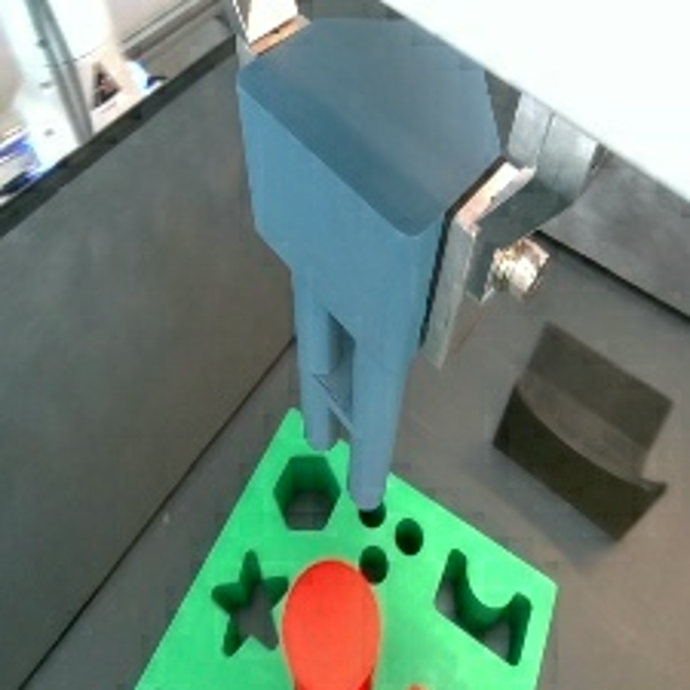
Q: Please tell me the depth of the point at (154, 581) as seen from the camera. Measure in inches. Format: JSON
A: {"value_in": 15.6}
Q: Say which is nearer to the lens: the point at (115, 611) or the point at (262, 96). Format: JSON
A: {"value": "point at (262, 96)"}
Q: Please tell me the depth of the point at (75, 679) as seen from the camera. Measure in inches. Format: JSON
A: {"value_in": 14.2}
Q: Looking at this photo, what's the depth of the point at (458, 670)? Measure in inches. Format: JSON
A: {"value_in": 12.7}
